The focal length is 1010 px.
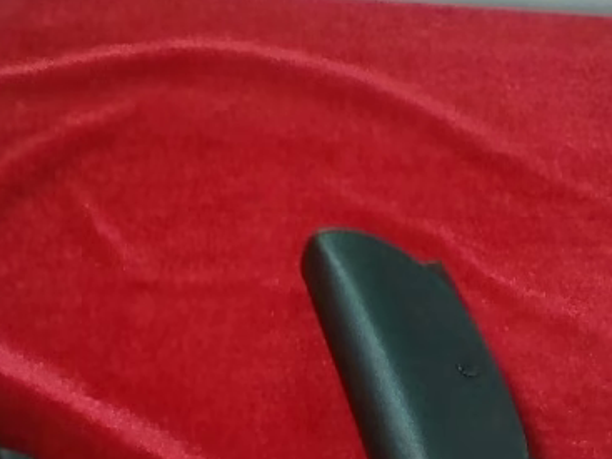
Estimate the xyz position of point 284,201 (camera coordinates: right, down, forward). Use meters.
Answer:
(-0.011, -0.015, 0.531)

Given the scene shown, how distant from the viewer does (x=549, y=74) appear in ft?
2.048

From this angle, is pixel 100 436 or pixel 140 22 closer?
pixel 100 436

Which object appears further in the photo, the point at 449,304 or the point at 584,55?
the point at 584,55

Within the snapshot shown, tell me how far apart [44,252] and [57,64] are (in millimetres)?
144

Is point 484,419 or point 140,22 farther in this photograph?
point 140,22

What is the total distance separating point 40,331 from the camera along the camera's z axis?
463 millimetres

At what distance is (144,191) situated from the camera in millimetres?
528

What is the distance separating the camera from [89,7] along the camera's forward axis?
62.9 cm

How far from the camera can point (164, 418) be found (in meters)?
0.438

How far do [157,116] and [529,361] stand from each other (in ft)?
0.801

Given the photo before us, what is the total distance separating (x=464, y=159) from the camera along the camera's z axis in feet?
1.851

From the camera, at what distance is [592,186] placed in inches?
21.98

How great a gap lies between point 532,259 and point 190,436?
0.653 ft

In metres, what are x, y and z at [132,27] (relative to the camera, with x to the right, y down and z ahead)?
(-0.104, -0.121, 0.620)

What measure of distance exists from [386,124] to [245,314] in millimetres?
160

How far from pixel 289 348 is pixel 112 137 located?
16.5 centimetres

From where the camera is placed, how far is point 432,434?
1.269ft

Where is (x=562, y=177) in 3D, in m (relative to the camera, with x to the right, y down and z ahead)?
(0.143, -0.029, 0.561)

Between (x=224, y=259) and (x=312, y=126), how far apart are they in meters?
0.112

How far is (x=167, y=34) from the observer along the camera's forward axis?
0.619 meters
